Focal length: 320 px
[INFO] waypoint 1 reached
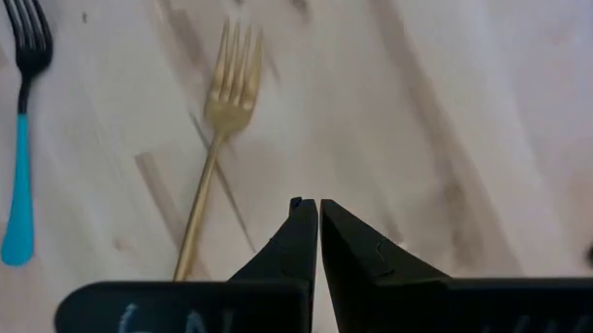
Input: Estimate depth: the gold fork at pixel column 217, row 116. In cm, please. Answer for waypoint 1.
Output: It's roughly 18.2 cm from the lens.
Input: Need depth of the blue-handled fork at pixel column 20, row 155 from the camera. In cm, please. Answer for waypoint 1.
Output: Estimated at 18.8 cm.
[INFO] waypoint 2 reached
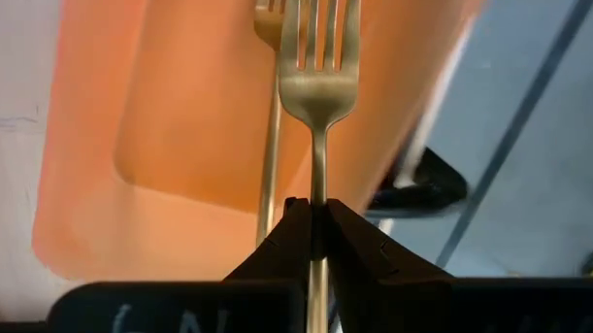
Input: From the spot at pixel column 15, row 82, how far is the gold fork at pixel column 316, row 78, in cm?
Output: The distance is about 15.4 cm.
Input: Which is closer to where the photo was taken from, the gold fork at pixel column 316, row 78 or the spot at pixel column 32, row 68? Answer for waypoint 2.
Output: The gold fork at pixel column 316, row 78 is the nearer one.
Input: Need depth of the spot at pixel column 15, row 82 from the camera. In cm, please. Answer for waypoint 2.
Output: Depth: 15.1 cm.
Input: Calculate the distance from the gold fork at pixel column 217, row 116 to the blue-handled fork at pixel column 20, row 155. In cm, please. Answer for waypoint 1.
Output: The distance is about 12.5 cm.
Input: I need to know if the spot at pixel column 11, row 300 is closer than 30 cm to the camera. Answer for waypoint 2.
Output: Yes
